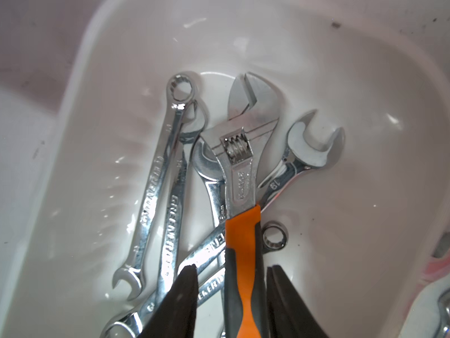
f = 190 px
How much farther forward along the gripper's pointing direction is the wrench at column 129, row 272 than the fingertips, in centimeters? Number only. 4.0
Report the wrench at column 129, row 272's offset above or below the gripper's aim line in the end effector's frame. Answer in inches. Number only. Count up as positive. -2.0
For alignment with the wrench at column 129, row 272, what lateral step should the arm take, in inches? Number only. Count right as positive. -3.5
